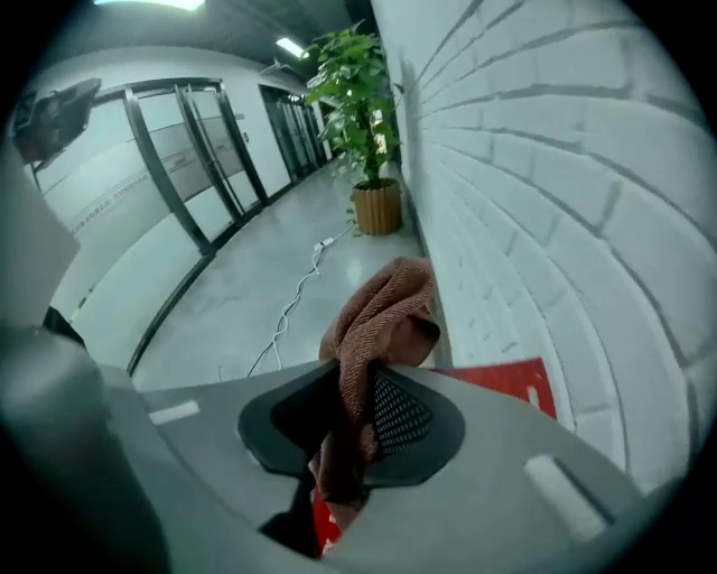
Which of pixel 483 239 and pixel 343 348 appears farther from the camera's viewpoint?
pixel 483 239

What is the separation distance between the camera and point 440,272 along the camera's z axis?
67.2cm

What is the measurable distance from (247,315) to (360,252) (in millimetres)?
898

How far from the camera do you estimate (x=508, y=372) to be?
0.340 ft

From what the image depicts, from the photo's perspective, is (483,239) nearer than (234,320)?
Yes

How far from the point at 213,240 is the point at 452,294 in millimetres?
2808

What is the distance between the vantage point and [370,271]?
3.456 ft

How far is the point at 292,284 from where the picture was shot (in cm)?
111.8

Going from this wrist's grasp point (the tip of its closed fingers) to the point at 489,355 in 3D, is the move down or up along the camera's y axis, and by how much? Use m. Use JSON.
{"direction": "down", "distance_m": 0.091}

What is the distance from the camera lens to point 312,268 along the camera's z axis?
1.19m

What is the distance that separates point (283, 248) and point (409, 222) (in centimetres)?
117.1

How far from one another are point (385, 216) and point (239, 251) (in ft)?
5.57

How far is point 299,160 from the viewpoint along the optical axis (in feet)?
11.92

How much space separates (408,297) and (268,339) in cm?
95.5

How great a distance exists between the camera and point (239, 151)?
211.9 cm

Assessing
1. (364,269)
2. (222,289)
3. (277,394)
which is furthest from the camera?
(222,289)

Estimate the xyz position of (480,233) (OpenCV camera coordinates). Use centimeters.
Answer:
(26.4, -11.3, 31.7)

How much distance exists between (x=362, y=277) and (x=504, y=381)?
945mm

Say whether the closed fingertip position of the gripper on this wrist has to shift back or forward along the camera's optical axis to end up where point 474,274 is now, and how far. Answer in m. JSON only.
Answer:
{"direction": "forward", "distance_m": 0.256}

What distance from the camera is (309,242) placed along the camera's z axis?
4.816ft

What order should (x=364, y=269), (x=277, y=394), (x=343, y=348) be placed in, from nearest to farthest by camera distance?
(x=277, y=394) < (x=343, y=348) < (x=364, y=269)

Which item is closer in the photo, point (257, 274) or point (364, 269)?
point (364, 269)

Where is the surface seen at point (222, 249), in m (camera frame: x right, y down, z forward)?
(-1.908, -0.499, 1.952)

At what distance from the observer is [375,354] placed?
9.7cm

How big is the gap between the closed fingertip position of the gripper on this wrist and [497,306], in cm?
30.6

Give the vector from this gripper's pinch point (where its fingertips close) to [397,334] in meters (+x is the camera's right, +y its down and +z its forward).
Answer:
(0.034, -0.018, 0.010)

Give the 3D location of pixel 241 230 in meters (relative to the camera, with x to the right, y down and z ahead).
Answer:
(-1.845, -0.859, 2.265)
